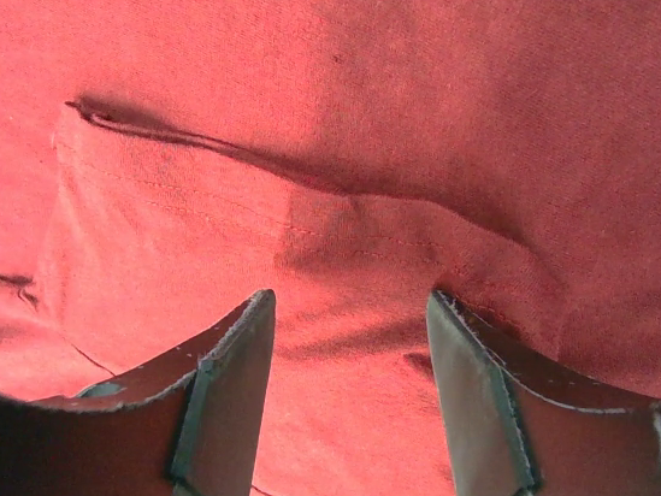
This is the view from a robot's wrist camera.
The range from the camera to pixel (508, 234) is 13 cm.
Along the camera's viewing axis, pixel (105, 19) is 15 cm out.
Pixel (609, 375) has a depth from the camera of 14 cm.
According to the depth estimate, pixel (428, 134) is 13 cm from the camera.
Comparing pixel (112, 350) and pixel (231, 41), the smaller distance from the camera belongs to pixel (231, 41).
